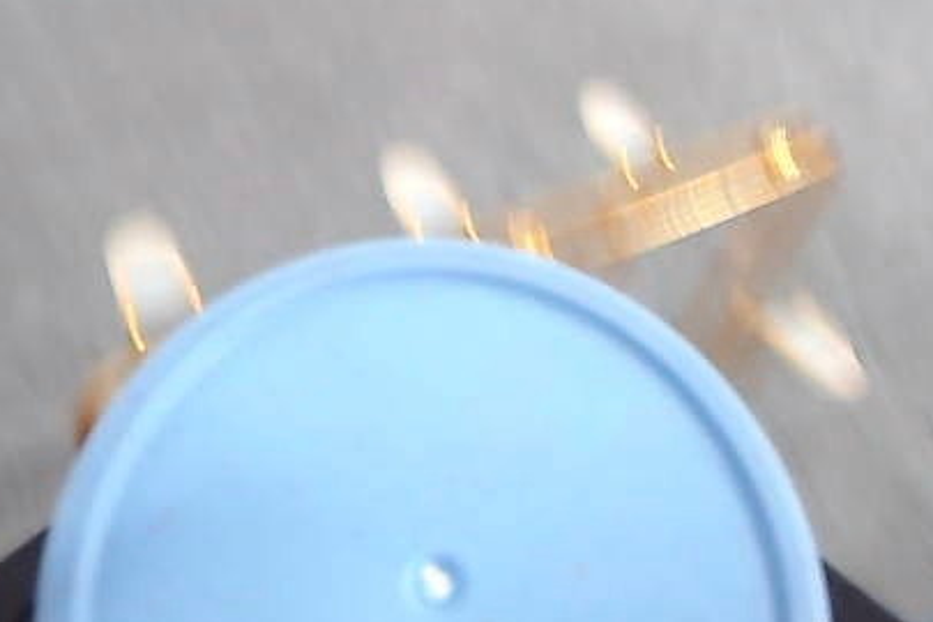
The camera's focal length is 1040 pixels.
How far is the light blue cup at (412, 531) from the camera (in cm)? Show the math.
True size ≈ 5.6 cm
Edges: (54, 531), (809, 531)
Apparent size = 809 − 54 = 755 px
Depth = focal length × true size / apparent size = 1040 × 5.6 / 755 = 7.7 cm
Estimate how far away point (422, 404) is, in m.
0.081
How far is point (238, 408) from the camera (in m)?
0.080
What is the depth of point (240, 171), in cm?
51.0
